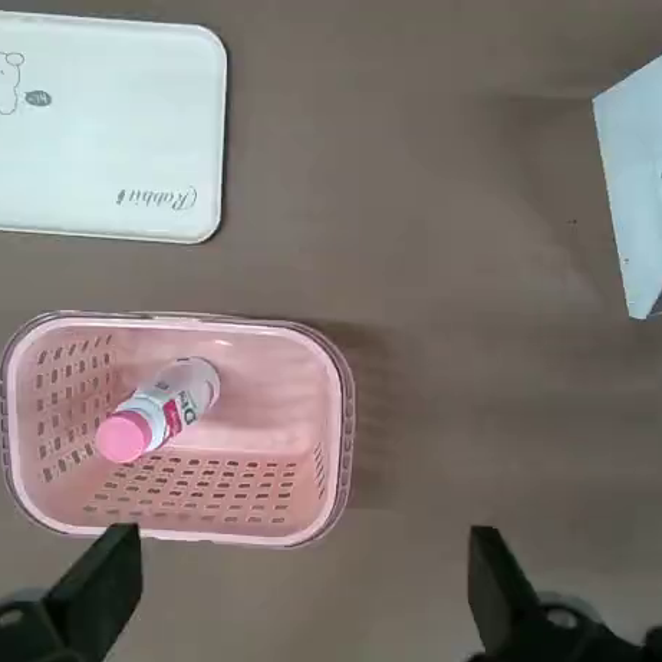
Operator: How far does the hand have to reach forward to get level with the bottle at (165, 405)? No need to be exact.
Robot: roughly 32 cm
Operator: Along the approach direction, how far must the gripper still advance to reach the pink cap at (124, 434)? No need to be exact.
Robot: roughly 27 cm
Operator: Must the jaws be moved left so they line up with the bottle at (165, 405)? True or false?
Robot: true
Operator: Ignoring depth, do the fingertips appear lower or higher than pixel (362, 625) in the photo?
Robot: higher
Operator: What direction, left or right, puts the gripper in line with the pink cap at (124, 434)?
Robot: left
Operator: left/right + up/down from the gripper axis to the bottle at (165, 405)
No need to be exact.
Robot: left 15 cm, down 4 cm
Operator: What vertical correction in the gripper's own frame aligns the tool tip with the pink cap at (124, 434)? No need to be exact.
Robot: down 5 cm
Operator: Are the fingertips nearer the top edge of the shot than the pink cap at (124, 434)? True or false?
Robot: false
